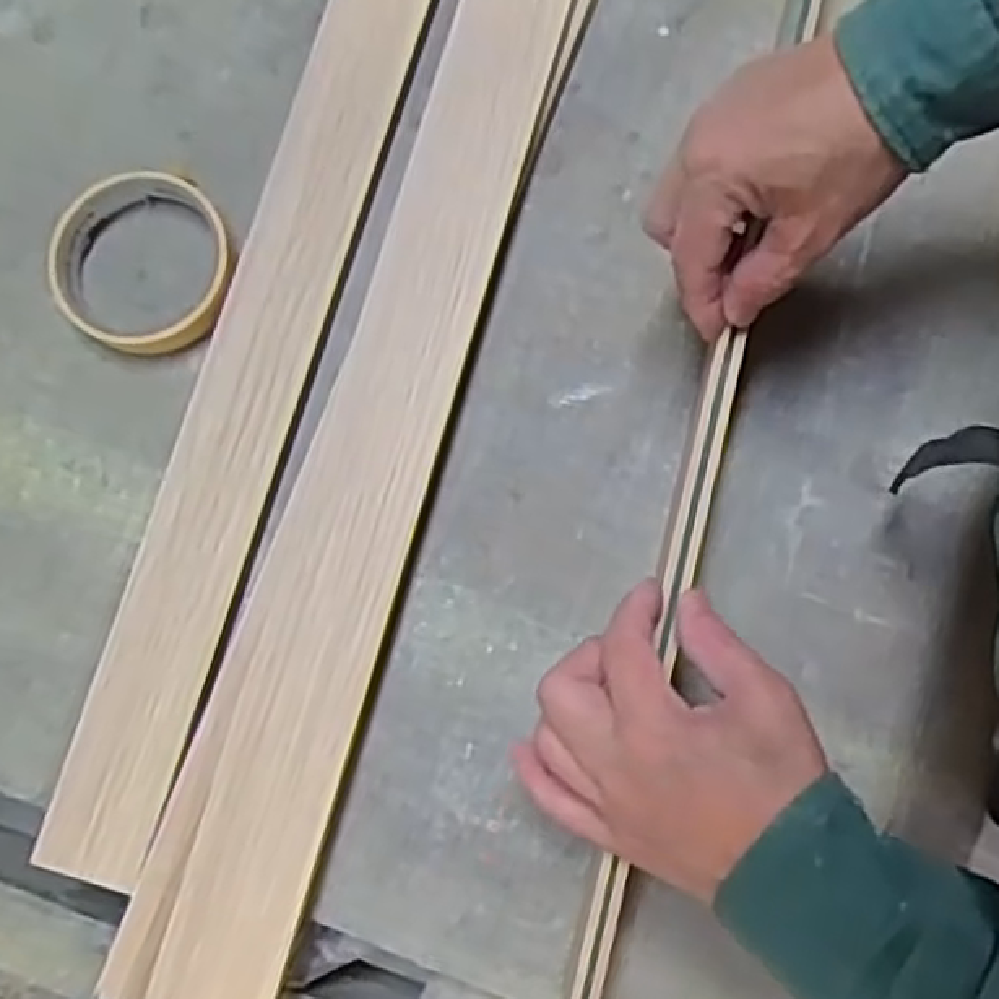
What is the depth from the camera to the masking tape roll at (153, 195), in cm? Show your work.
Edge pixels: (46, 258), (235, 259)
Real span parallel to the image plane ≈ 9.4 cm
Span in the image = √((235 - 46)² + (259 - 258)²) = 189 px
Focal length ≈ 1130 px
Distance from the camera = focal length × real span / span in the image = 1130 × 9.4 / 189 = 56.2 cm
